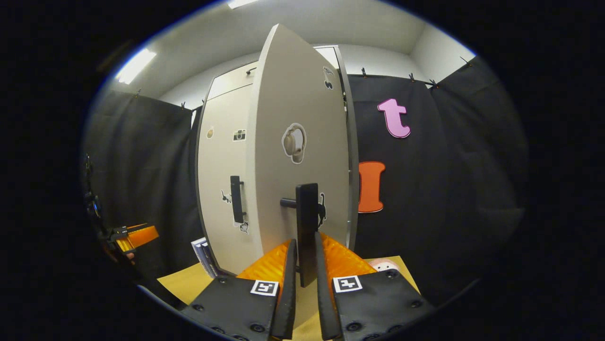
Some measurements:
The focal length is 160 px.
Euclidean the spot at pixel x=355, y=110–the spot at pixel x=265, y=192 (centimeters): 90.4
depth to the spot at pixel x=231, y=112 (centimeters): 44.2
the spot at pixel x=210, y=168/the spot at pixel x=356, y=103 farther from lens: spot at pixel x=356, y=103
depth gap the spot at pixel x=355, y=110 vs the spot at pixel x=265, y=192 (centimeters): 68.3
